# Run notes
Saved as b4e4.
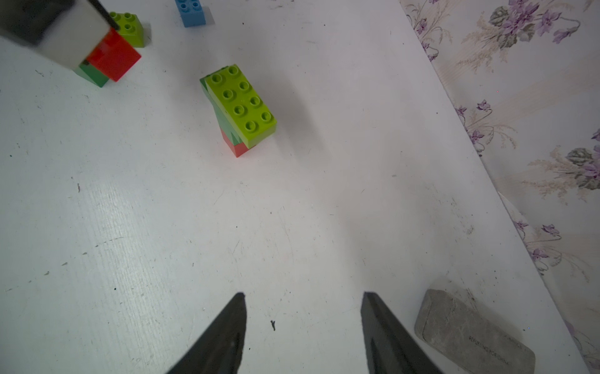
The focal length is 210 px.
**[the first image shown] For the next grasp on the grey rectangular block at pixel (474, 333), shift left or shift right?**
Right.

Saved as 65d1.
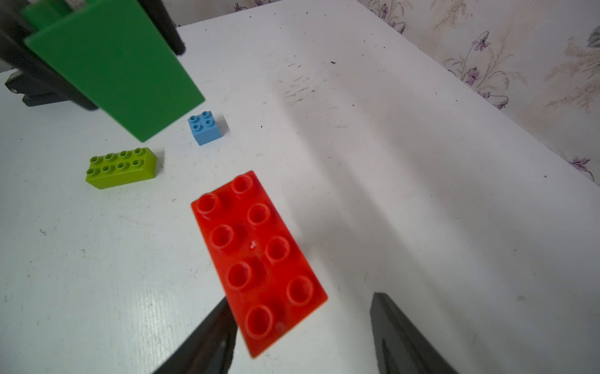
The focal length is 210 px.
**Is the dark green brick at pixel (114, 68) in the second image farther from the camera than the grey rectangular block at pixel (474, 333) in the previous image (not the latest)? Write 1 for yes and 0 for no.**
0

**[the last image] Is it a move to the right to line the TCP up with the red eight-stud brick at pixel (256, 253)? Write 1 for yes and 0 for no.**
0

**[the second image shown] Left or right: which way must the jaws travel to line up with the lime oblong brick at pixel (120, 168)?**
Left.

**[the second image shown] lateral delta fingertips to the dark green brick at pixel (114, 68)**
Left: 0.062 meters.

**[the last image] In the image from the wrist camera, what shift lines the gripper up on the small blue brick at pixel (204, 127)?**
Left: 0.129 meters and up: 0.029 meters.

